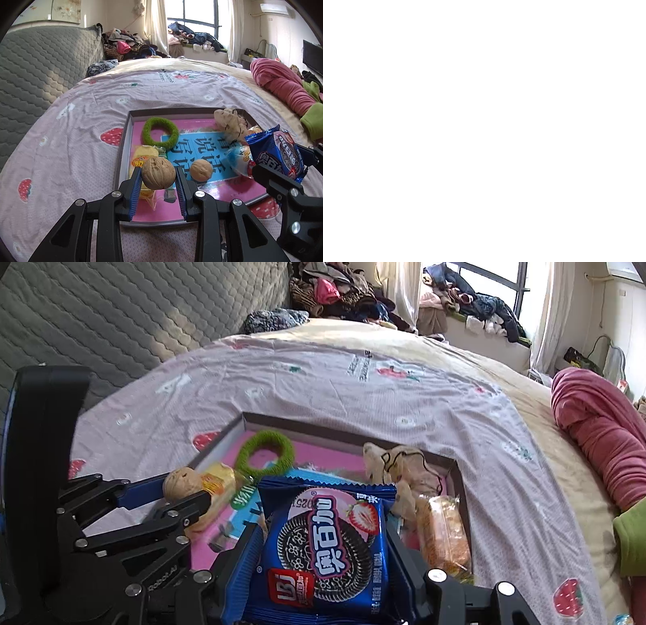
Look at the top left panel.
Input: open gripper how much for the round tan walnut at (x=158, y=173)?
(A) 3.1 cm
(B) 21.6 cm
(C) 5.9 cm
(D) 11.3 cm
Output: (A) 3.1 cm
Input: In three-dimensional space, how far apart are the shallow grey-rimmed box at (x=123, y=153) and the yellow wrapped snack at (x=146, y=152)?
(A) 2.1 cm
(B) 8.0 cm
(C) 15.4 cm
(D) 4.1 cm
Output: (D) 4.1 cm
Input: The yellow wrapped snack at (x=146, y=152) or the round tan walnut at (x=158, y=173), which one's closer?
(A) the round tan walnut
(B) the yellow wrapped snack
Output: (A) the round tan walnut
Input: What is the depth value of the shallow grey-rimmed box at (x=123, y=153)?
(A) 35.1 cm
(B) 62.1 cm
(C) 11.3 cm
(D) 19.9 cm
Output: (D) 19.9 cm
